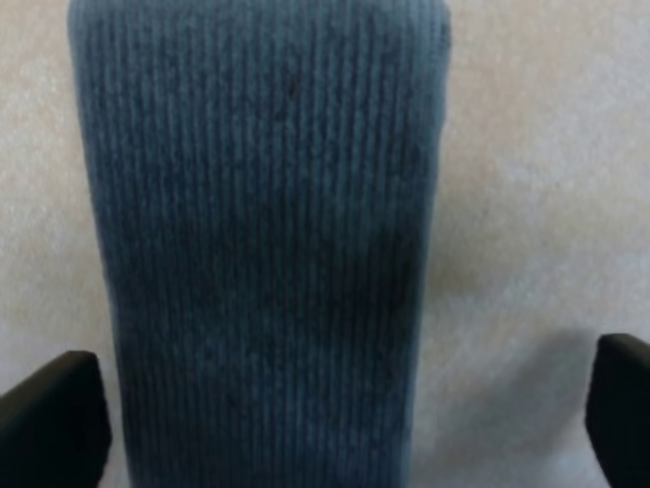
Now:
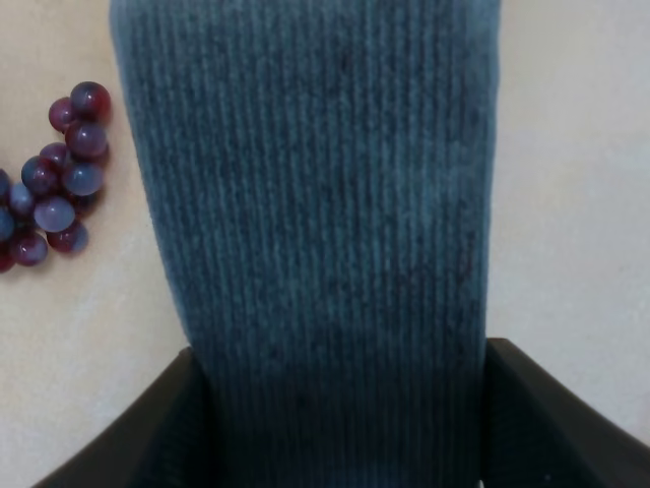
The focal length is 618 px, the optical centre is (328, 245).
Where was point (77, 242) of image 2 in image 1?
out of view
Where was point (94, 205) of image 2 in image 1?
out of view
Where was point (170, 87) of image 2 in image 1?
moved
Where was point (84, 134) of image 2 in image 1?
out of view
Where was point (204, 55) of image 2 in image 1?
moved
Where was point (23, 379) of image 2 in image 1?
out of view
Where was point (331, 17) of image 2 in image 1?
moved
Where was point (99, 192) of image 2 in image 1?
out of view
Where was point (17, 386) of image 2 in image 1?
out of view
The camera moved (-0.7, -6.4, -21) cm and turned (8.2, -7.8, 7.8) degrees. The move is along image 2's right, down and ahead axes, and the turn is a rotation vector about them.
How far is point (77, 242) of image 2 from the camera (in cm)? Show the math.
Same point in image 1: out of view, so can't triangulate
Estimated depth ≈ 32.6 cm
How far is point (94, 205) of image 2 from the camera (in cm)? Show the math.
Same point in image 1: out of view, so can't triangulate
Estimated depth ≈ 33.1 cm
